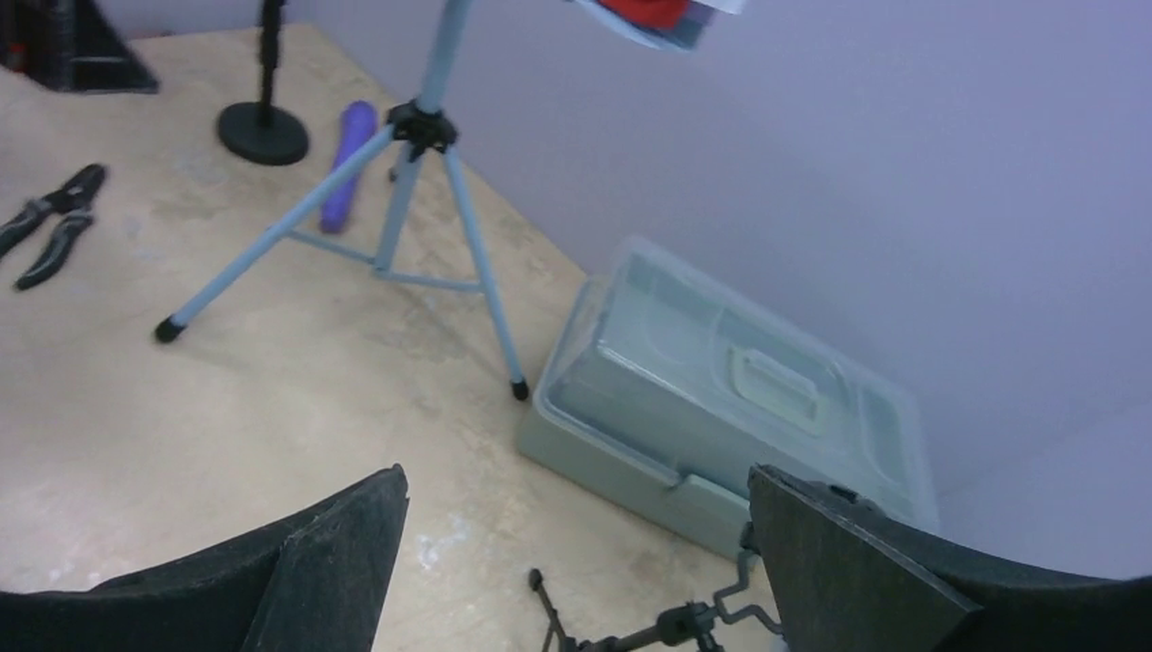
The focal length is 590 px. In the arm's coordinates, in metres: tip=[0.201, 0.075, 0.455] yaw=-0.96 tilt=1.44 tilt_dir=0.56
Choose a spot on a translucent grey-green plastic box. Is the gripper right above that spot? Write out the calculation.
Translucent grey-green plastic box: at (735, 394)
Where the gripper would land: below the picture
Gap right in the picture ≈ 0.267 m
Gap up in the picture ≈ 0.245 m
Picture right, in the arm's axes = (cos(yaw), sin(yaw)) = (cos(-0.96), sin(-0.96)) = (0.574, -0.819)
Picture up, in the arm's axes = (-sin(yaw), cos(yaw)) = (0.819, 0.574)
Move = gap right * picture right + gap up * picture up = 0.267 * (0.574, -0.819) + 0.245 * (0.819, 0.574) = (0.354, -0.078) m
Target = tip + move = (0.201, 0.075) + (0.354, -0.078) = (0.555, -0.003) m
Distance to move = sqrt(0.354^2 + (-0.078)^2) = 0.362 m
Lined up (within 0.02 m)? 0.362 >= 0.02, so no
